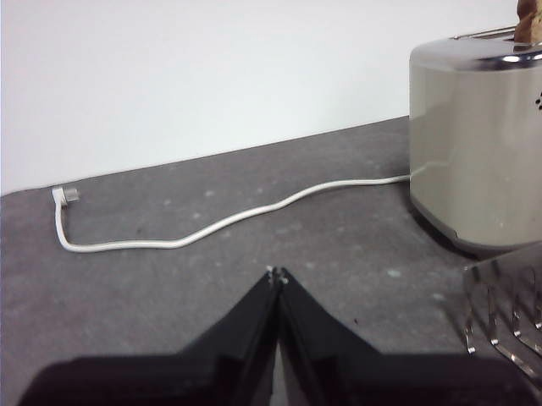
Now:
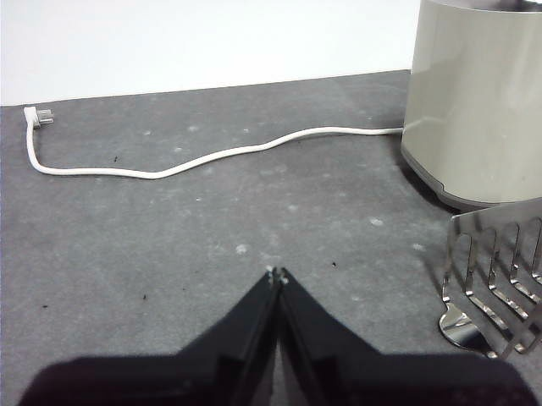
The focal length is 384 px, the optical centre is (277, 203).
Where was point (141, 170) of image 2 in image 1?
[162, 239]
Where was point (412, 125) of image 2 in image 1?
[417, 172]
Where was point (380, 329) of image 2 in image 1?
hidden
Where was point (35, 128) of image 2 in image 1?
[63, 207]
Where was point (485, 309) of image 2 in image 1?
[513, 357]
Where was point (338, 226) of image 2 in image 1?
[356, 280]
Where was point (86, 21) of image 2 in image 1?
[107, 105]
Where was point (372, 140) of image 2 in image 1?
[382, 190]
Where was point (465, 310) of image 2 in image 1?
hidden
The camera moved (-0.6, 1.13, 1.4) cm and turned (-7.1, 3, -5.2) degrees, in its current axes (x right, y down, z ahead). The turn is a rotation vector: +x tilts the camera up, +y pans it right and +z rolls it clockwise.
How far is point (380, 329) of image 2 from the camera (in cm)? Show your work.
Match in image 1: hidden, so can't triangulate
Depth by eye ≈ 25.2 cm
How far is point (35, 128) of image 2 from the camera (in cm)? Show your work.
Match in image 1: (63, 207)
Lens distortion: small
With the camera's turn undone = (63, 207) rotated by (7.1, -3, 5.2) degrees = (36, 137)
Shift in y = 137 - 128 = 9 px, too small to triangulate
Depth by eye ≈ 56.6 cm
